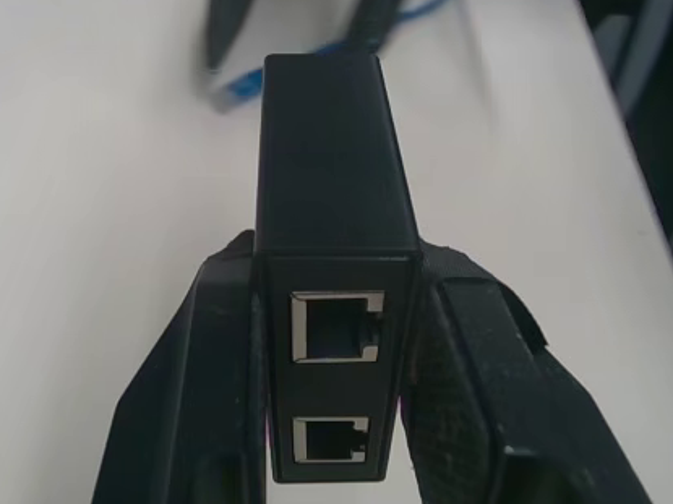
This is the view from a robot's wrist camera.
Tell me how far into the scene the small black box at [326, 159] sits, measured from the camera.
Depth: 89 millimeters.
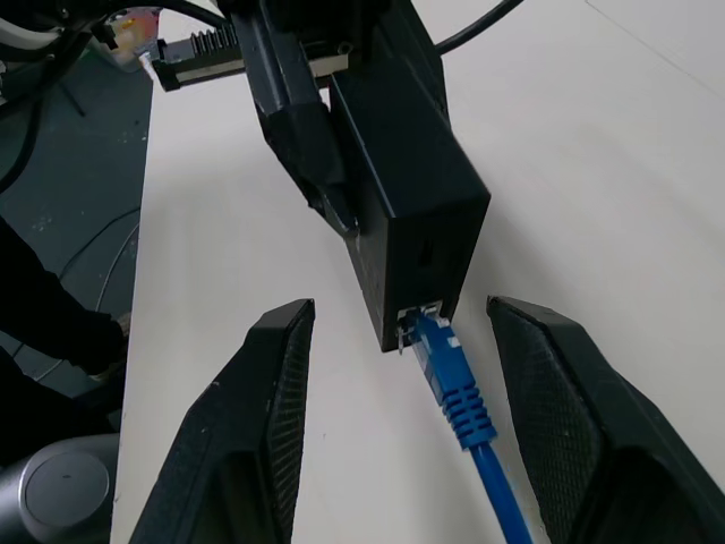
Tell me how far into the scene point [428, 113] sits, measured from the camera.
Depth: 95 millimeters.
